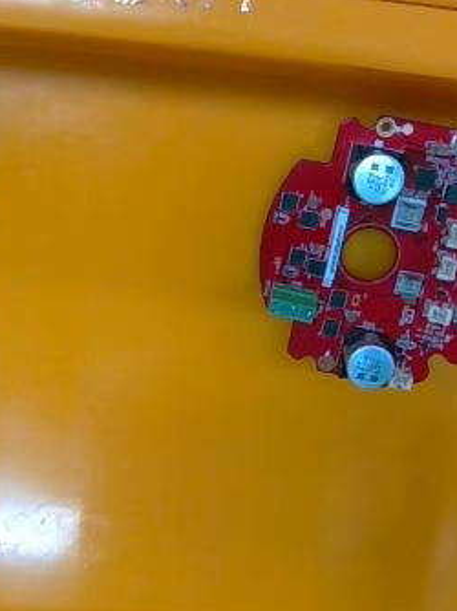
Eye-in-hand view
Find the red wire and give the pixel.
not in frame

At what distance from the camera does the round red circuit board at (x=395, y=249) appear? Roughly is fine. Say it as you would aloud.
twenty-five centimetres

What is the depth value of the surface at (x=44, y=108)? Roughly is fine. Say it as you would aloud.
twenty-three centimetres

